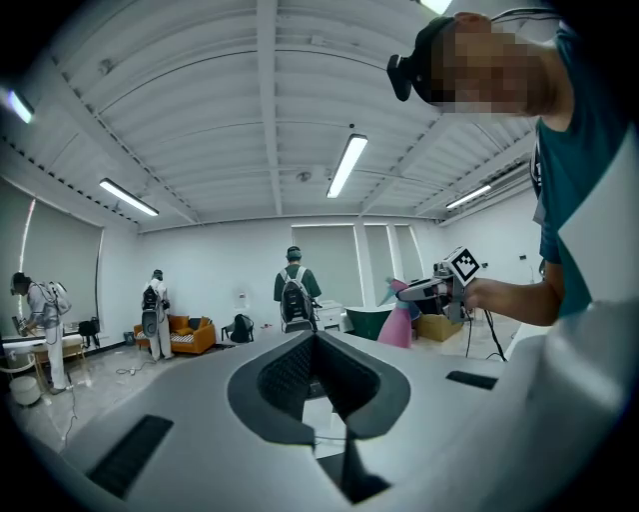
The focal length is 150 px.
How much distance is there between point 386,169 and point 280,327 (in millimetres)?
3841

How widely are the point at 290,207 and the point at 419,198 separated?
3.384 m

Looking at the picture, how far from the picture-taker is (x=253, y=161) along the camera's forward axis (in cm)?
188.5

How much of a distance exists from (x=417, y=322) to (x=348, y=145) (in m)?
3.286

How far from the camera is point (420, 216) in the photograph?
4193 millimetres

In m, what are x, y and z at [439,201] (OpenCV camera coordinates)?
(3.121, -1.403, 3.194)

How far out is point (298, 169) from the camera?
1.991 m

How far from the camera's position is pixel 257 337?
2971 millimetres

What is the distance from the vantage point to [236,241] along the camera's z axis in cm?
328.1

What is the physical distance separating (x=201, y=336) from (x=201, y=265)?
1.603 m

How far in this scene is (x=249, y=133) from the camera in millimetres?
1406

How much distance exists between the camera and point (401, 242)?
163.40 inches

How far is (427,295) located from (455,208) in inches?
238.23

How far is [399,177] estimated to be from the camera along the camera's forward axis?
2.247 meters

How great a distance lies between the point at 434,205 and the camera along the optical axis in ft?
11.074

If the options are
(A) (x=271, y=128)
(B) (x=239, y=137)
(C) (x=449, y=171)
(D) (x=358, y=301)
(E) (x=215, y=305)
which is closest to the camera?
(A) (x=271, y=128)

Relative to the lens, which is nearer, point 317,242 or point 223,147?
point 223,147

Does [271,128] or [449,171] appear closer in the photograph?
[271,128]

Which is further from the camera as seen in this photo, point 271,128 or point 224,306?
point 224,306

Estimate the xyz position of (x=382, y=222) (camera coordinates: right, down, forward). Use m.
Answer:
(1.828, -0.954, 4.131)

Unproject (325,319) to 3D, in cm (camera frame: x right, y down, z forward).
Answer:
(11.9, 124.6, 278.9)

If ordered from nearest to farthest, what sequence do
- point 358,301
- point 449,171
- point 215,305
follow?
point 449,171 < point 215,305 < point 358,301

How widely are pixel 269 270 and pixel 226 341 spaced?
1697 mm
